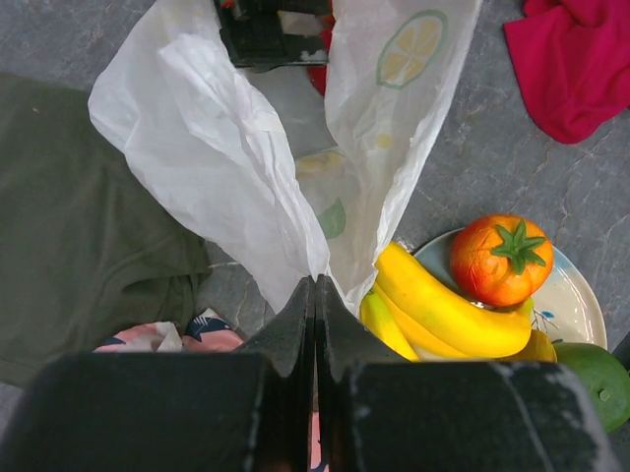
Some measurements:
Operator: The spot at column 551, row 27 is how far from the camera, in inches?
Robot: I'd say 15.4 inches.
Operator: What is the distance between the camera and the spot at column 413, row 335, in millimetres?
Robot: It's about 301 millimetres away.
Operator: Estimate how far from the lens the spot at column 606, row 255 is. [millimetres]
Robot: The depth is 375 millimetres.
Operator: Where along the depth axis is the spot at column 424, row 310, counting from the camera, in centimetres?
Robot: Approximately 28.2 centimetres.
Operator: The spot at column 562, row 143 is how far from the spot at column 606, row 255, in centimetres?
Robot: approx 12.0 centimetres
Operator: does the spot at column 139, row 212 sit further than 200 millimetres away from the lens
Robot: yes
